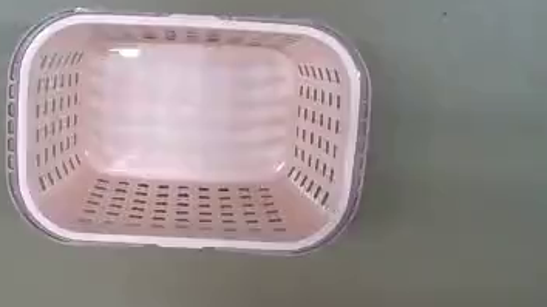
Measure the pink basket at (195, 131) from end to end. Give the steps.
Actual size ≈ 29.6 cm
Opposite edges: (8, 122), (364, 140)
Size in pixels = √((364 − 8)² + (140 − 122)²) = 356 px
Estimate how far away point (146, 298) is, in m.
0.71
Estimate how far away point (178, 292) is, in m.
0.71
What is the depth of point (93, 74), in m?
0.66
